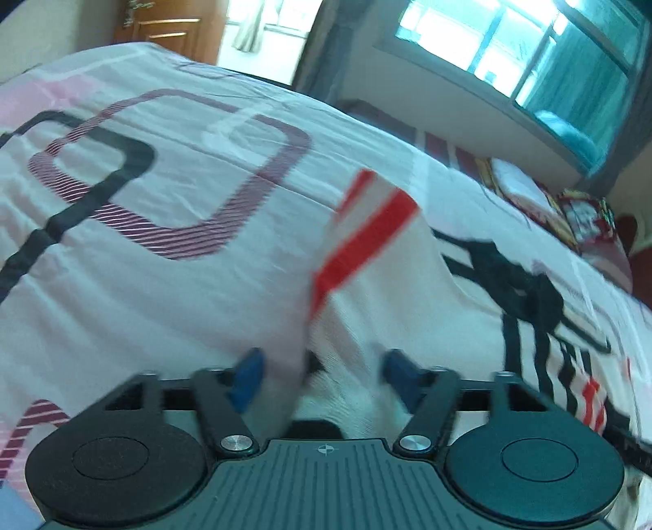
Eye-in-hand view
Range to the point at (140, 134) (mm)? approx. 222 millimetres
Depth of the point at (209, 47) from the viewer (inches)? approx. 61.0 inches
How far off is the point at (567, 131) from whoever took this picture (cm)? approx. 156.2 centimetres
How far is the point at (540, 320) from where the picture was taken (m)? approx. 0.231 metres
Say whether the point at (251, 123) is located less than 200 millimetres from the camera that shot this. nope
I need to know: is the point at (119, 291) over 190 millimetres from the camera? nope
